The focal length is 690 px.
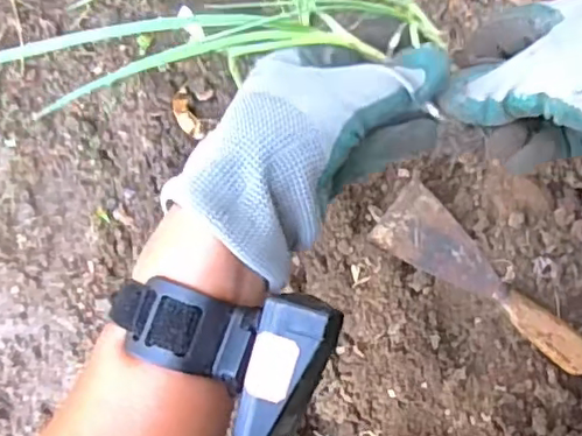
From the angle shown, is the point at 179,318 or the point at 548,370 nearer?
the point at 179,318

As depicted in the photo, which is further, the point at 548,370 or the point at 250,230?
the point at 548,370

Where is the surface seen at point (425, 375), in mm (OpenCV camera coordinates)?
(108, 127, 537)

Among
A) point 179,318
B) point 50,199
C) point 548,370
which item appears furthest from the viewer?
point 50,199

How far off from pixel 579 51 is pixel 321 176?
0.13 meters

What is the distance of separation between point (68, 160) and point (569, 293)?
0.44 metres

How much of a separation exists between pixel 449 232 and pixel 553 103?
21.6 cm

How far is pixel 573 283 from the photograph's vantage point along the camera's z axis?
518 mm

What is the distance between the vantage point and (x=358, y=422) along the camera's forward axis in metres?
0.58

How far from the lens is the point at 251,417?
0.30m

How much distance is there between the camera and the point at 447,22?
1.847 feet

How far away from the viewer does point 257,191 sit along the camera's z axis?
0.31 metres

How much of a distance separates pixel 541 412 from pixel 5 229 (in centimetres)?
49.2

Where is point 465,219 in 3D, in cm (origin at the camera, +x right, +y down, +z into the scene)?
(13.9, 0.2, 53.6)

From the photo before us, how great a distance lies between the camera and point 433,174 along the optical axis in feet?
1.81

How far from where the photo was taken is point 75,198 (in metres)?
0.64

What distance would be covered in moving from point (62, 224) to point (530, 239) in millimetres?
409

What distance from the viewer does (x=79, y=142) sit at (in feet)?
2.05

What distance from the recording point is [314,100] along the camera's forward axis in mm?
325

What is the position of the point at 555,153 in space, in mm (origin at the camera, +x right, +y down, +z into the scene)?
(145, -35, 369)

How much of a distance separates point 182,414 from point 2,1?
47.8cm

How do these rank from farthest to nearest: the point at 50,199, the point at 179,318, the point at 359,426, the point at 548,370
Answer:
the point at 50,199
the point at 359,426
the point at 548,370
the point at 179,318
